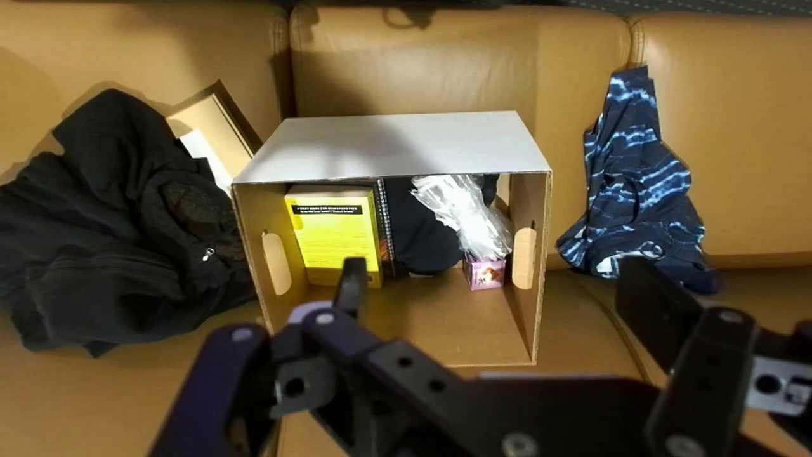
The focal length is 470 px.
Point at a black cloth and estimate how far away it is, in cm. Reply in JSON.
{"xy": [127, 241], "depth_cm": 70.3}
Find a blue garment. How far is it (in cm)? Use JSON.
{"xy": [653, 203], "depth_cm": 84.1}
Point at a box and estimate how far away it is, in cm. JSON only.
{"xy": [387, 146], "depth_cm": 66.0}
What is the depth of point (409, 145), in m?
0.659
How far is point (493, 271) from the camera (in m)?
0.832
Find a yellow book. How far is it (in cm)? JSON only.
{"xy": [333, 241], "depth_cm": 80.0}
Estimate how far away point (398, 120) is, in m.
0.763
